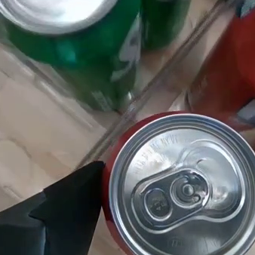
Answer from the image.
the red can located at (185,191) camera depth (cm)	8.1
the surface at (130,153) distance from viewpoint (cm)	8.5
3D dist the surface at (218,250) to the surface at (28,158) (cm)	18.0
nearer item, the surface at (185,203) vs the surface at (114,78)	surface at (185,203)
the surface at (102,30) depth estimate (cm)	10.2
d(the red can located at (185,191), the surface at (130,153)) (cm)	2.3
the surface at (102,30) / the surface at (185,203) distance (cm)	7.5
